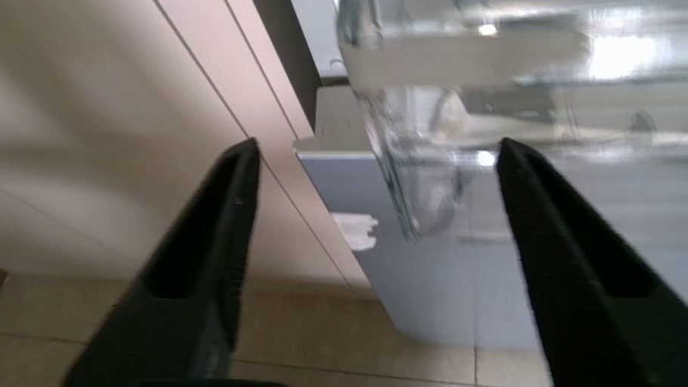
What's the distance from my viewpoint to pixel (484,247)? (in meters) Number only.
0.459

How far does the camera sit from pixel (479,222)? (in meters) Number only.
0.405

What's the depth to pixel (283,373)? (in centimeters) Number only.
108.4

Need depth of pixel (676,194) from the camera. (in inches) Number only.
12.8

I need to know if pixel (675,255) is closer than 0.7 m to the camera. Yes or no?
Yes.

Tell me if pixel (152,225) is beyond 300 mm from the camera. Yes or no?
Yes.

